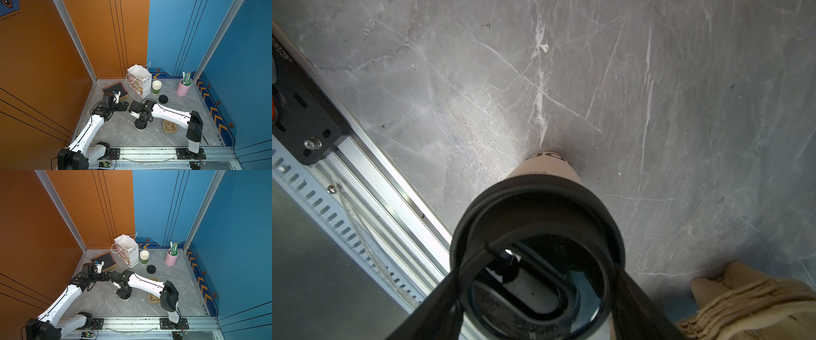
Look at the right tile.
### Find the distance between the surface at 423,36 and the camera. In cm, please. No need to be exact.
17 cm.

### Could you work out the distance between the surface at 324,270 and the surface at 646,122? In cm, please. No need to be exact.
44 cm.

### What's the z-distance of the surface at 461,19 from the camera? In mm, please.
169 mm.

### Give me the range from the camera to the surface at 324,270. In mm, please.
259 mm.

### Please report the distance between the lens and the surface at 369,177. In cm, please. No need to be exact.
22 cm.

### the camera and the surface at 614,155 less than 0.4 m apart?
Yes.

